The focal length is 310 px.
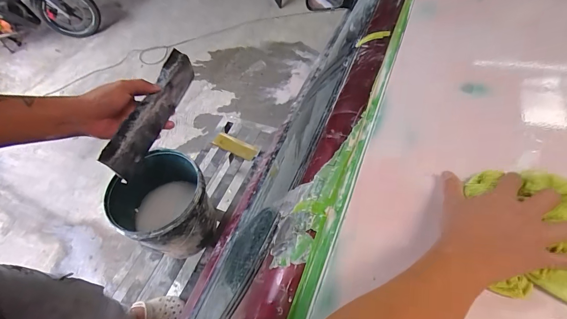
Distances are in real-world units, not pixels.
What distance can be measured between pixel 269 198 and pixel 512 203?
627 mm

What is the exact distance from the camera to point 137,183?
1102 mm

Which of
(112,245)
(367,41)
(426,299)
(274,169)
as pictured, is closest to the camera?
(426,299)

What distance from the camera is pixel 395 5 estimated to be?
0.739 meters

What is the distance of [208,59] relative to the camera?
8.454 feet

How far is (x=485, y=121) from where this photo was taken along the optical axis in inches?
18.35

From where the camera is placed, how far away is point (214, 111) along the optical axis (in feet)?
7.822

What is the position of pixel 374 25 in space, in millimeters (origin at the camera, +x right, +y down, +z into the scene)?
(215, -320, 746)

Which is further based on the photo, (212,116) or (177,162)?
(212,116)

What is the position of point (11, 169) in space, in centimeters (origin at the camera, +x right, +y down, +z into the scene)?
(-191.2, 6.8, 220.7)

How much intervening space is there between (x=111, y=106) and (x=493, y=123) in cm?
55.9

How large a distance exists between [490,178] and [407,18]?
0.447 m

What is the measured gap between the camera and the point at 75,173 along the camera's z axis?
2.263 m

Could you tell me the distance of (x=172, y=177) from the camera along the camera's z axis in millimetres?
1090

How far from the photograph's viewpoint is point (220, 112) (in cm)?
239.4

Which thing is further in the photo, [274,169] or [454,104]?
[274,169]

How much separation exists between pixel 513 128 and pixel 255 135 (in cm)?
117.4

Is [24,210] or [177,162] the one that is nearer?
[177,162]

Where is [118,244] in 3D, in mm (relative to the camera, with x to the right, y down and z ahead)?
(-924, 474, 1752)

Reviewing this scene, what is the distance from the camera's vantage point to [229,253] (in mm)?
846

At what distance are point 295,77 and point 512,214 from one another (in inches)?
96.11

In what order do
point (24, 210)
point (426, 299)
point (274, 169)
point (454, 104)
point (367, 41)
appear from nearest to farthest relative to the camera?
point (426, 299) < point (454, 104) < point (367, 41) < point (274, 169) < point (24, 210)

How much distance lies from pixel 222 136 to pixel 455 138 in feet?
3.770
